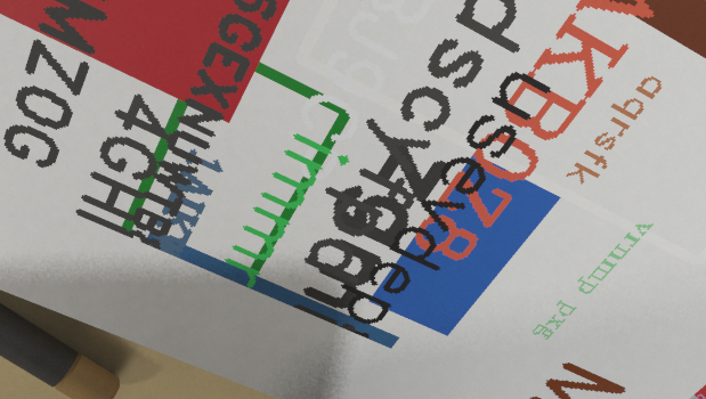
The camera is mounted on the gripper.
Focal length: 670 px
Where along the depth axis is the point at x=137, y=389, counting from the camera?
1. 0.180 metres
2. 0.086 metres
1
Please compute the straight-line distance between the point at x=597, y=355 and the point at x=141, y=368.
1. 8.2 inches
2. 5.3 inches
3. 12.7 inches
2
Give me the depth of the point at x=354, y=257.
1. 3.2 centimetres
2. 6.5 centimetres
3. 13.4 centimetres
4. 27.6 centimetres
2
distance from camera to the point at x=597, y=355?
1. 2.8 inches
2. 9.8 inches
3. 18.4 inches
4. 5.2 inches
1
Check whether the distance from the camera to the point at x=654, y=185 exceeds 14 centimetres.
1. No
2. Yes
1
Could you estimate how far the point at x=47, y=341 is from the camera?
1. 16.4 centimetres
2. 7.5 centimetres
1
